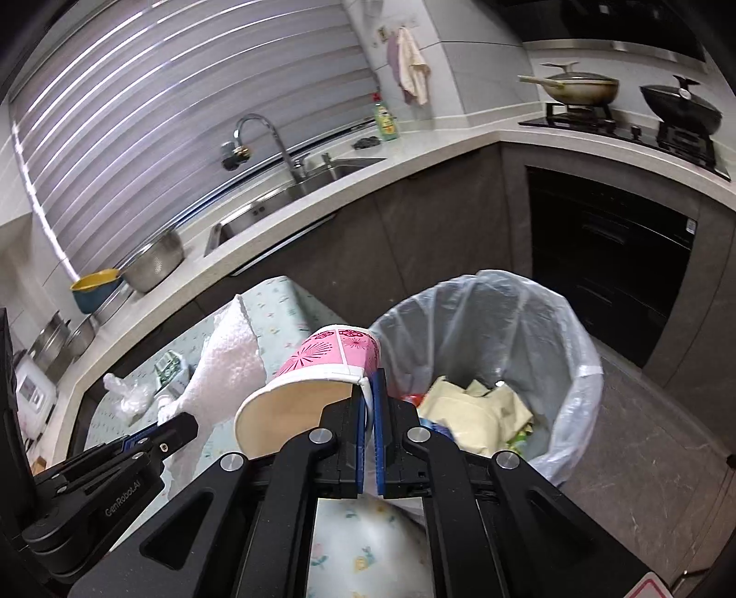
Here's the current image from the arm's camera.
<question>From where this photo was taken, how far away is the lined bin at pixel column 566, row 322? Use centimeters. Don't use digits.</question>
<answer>twenty-three centimetres</answer>
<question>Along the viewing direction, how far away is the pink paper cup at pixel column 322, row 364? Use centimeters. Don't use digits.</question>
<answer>twelve centimetres</answer>
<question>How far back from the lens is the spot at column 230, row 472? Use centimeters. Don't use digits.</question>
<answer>six centimetres</answer>
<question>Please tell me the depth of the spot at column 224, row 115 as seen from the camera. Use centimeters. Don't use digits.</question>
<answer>eighty-six centimetres</answer>
